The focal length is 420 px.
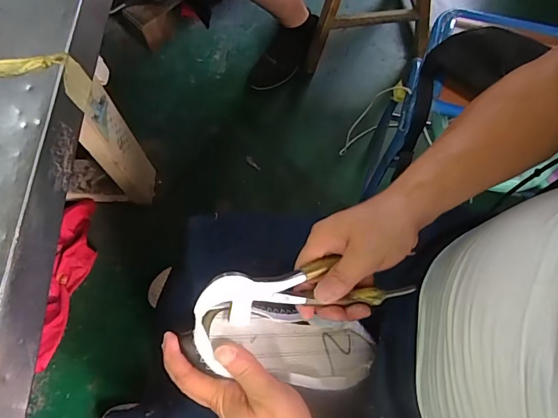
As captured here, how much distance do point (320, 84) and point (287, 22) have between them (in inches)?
7.81

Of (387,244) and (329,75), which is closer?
(387,244)

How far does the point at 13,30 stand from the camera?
45.1 cm

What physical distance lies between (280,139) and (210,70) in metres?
0.318

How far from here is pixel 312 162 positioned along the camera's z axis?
1.187 metres

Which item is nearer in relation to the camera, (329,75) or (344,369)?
(344,369)

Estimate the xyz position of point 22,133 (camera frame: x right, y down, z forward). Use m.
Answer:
(-0.249, -0.074, 0.406)

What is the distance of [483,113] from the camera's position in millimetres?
394

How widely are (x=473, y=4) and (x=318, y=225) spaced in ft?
4.856

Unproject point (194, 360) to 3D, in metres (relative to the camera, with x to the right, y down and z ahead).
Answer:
(-0.072, 0.129, 0.355)

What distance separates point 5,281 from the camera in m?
0.354

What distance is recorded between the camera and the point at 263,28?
1.162m

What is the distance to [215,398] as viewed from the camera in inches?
13.44

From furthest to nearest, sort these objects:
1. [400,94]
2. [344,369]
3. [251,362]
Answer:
[400,94] > [344,369] > [251,362]

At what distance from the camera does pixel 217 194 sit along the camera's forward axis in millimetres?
1125

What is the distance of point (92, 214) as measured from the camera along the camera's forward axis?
106.0 cm

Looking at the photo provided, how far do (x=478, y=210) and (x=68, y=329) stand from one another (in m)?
0.956

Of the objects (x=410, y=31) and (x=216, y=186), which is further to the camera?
(x=410, y=31)

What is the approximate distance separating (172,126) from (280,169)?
12.74 inches

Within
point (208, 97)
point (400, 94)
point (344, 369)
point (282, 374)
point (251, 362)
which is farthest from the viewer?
point (208, 97)

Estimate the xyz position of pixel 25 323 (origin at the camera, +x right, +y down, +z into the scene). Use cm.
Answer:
(-22.1, 9.9, 36.3)

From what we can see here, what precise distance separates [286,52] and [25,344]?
1.050 metres

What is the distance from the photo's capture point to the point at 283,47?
120.1cm
